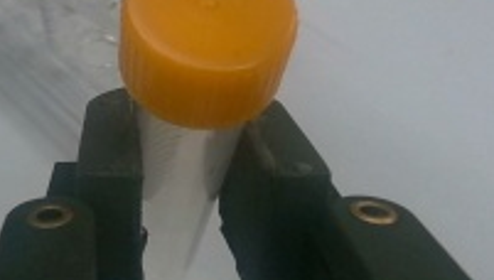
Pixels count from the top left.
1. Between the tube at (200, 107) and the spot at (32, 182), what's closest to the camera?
The tube at (200, 107)
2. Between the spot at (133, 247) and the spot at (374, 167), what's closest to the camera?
The spot at (133, 247)
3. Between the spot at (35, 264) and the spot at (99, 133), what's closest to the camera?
The spot at (35, 264)
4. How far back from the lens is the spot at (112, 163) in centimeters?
7.7 cm
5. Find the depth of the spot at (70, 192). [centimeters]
8.1 cm
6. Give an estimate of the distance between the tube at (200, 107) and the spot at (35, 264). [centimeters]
2.8 cm
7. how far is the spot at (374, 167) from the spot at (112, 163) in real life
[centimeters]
18.1 cm
